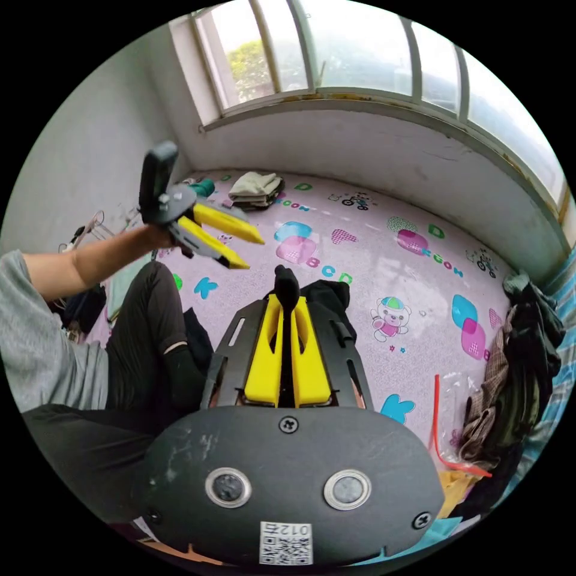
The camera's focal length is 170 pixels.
From the lens, the point at column 258, row 368 is about 67 millimetres away.
The camera depth at the point at column 349, row 201 is 735 millimetres.
From the camera's viewpoint, the farther of the point at column 416, row 341 and the point at column 183, row 316 is the point at column 183, row 316.
The distance from the camera to the point at column 360, row 329 is 441 millimetres.
The distance of the point at column 360, row 329 from the point at column 258, row 368 is about 436 millimetres.
